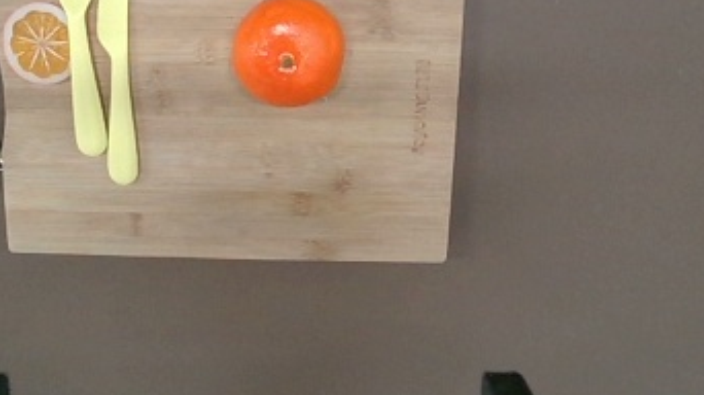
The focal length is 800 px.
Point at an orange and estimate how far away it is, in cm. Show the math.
Location: (289, 48)
Opposite edges: (233, 50), (344, 50)
Size in pixels = 344 - 233 = 111 px
Real size ≈ 7.2 cm
Depth = focal length · real size / size in pixels = 800 · 7.2 / 111 = 51.9 cm
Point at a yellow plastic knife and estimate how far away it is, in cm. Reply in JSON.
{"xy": [112, 17], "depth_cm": 55.5}
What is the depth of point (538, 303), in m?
0.613
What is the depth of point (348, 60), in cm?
56.5
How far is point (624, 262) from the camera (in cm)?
60.7
